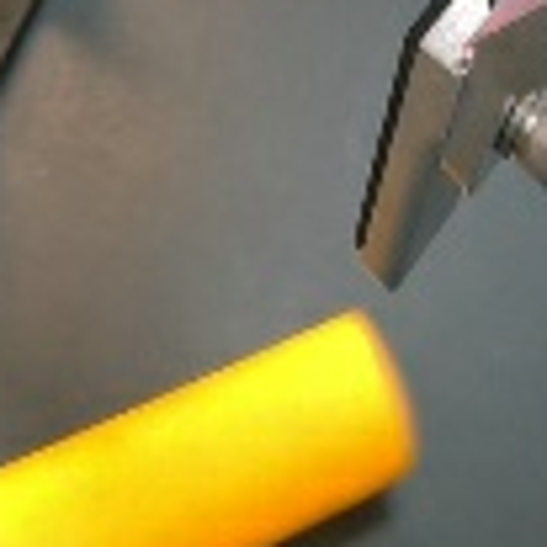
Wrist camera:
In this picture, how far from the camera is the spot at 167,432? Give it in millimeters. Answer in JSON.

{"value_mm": 194}

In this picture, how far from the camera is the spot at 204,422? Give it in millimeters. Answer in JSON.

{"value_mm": 196}

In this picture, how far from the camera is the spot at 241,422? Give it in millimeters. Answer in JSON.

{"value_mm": 197}

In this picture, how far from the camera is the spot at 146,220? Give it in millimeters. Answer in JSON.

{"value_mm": 242}

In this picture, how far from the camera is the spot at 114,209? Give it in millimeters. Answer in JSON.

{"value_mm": 242}

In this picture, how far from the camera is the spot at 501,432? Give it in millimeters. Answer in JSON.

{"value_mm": 232}

